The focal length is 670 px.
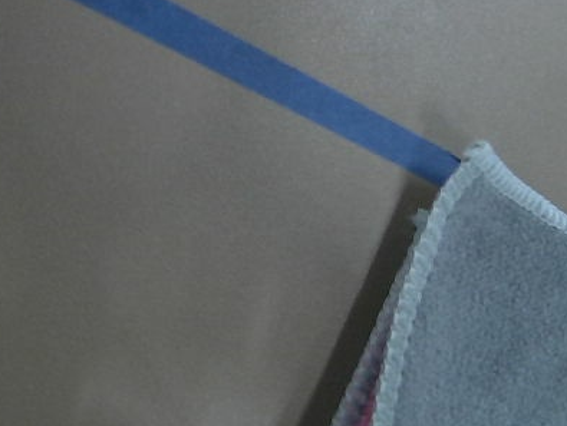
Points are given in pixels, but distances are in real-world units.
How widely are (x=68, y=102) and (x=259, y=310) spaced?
0.07 metres

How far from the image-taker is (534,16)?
7.65 inches

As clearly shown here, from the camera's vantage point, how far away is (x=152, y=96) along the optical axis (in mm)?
154

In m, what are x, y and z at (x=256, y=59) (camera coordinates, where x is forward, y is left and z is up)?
(0.163, 0.007, 0.038)

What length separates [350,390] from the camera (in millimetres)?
171

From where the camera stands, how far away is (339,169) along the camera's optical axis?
0.17m

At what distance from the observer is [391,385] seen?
0.562 ft

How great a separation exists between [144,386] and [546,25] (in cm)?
15.2

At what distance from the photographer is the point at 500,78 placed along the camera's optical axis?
0.622ft

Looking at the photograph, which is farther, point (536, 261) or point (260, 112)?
point (536, 261)

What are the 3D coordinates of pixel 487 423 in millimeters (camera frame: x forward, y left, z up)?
(184, -57, -59)

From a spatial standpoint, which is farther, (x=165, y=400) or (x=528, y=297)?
(x=528, y=297)

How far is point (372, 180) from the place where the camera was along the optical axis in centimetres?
17.5

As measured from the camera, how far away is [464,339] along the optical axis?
7.14 inches

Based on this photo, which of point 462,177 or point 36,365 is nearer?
point 36,365

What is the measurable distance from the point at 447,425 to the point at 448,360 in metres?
0.02

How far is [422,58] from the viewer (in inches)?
7.09

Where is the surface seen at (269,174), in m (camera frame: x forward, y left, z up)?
(0.164, 0.003, 0.010)

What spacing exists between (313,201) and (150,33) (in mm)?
56

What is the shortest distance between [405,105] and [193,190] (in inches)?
2.46
